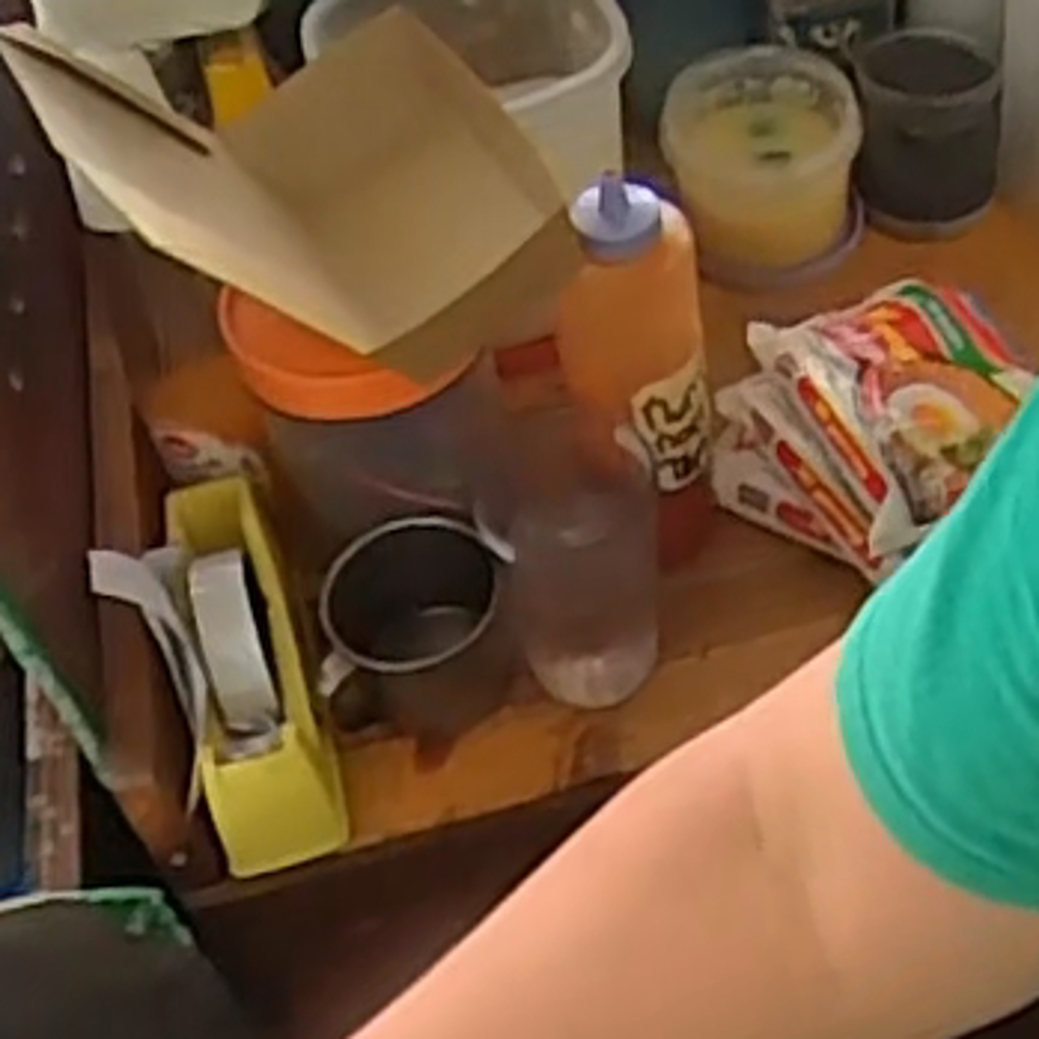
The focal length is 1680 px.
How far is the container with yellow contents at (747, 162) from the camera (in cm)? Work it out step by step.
Endpoints: (760, 44), (760, 280)
Actual span ≈ 14.3 cm
Span in pixels = 280 − 44 = 236 px
Distance = focal length × actual span ÷ span in pixels = 1680 × 14.3 ÷ 236 = 101.8 cm
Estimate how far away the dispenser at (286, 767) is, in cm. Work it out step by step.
Endpoints: (197, 482), (294, 867)
Actual span ≈ 18.8 cm
Span in pixels = √((294 − 197)² + (867 − 482)²) = 397 px
Distance = focal length × actual span ÷ span in pixels = 1680 × 18.8 ÷ 397 = 79.6 cm
